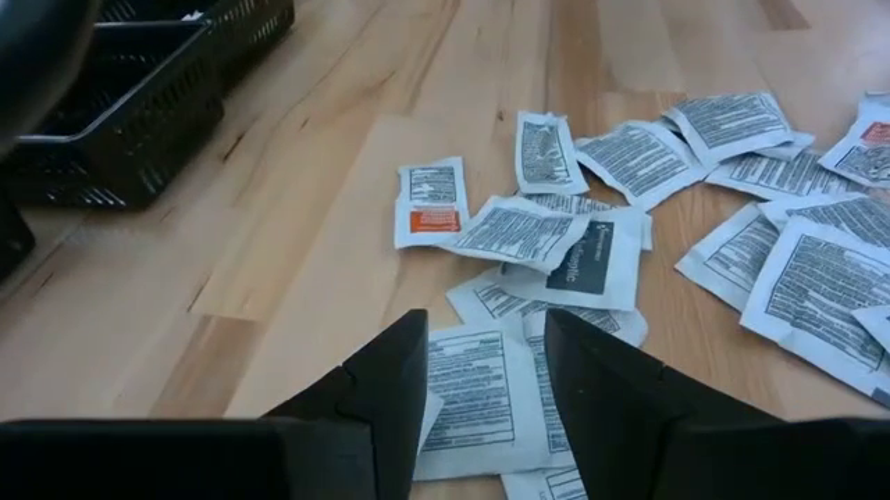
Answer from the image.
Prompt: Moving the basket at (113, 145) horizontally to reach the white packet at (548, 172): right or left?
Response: right

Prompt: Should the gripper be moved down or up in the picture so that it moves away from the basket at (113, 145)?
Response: down

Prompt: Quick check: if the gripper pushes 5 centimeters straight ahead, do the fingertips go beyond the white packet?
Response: no

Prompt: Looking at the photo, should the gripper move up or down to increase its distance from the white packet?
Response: down

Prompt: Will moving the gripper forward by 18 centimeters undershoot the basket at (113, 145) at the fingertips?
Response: no

